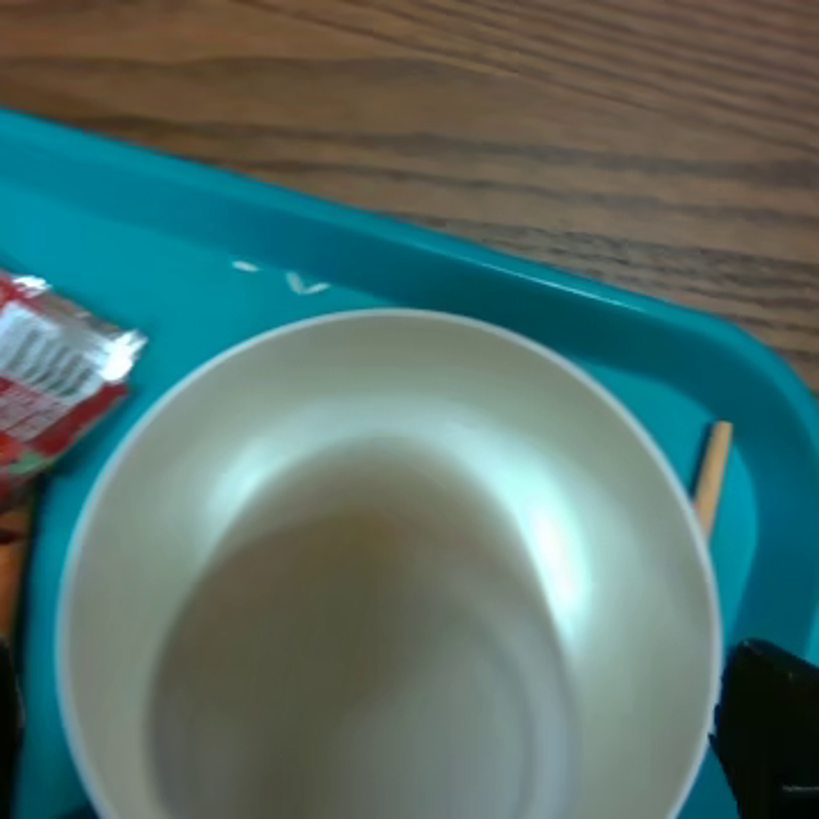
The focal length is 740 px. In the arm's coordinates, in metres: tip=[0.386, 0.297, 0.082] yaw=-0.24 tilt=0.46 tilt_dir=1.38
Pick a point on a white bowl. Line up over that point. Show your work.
White bowl: pixel (390, 633)
Spot straight below the gripper: (375, 571)
Offset right in the image ≈ 0.003 m
Offset up in the image ≈ -0.014 m
Image right, in the arm's axes = (cos(yaw), sin(yaw)) = (cos(-0.24), sin(-0.24)) = (0.971, -0.238)
Image up, in the arm's axes = (-sin(yaw), cos(yaw)) = (0.238, 0.971)
Move = offset right * image right + offset up * image up = 0.003 * (0.971, -0.238) + (-0.014) * (0.238, 0.971) = (0.000, -0.014) m
Goal = tip + move = (0.386, 0.297) + (0.000, -0.014) = (0.386, 0.283) m
Length of the move = sqrt(0.000^2 + (-0.014)^2) = 0.014 m
Lined up before the move (within 0.02 m)? 0.014 < 0.02, so yes
